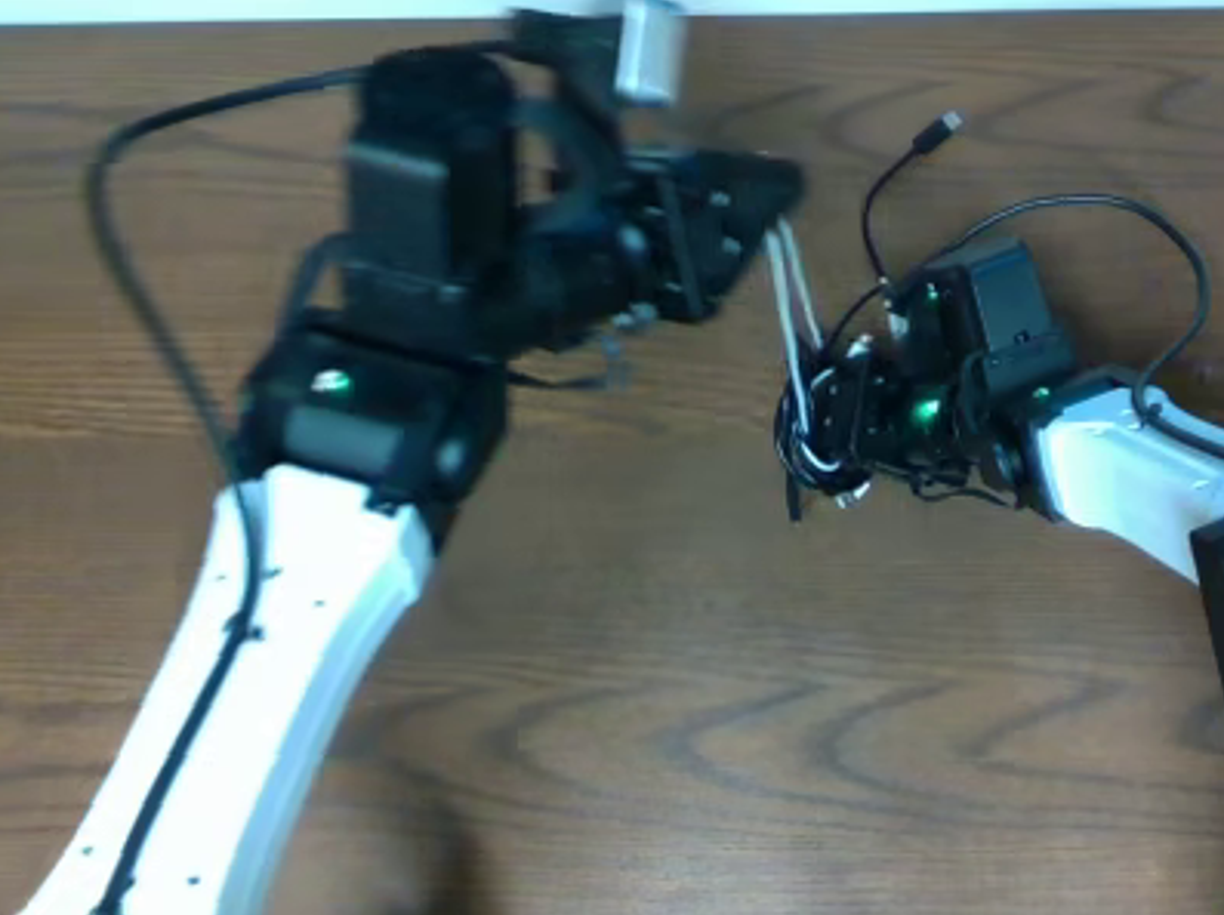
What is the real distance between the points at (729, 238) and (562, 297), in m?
0.10
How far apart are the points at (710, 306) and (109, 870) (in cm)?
30.4
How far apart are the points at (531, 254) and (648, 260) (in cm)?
5.2
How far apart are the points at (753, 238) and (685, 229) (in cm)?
7.0
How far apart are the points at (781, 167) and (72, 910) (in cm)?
41.1
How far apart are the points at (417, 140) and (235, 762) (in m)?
0.21
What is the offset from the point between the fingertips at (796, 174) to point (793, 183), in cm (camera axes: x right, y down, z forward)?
-0.2, 0.6, -0.7
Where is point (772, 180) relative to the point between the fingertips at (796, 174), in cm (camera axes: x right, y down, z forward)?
-1.1, 0.4, -0.4
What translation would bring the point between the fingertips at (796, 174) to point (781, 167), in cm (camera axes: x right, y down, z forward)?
-0.8, 0.1, -1.5
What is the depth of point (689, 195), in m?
0.56
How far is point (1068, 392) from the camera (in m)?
0.72
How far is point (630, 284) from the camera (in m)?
0.58
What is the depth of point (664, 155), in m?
0.57
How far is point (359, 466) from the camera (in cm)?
47.8
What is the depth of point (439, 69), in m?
0.50
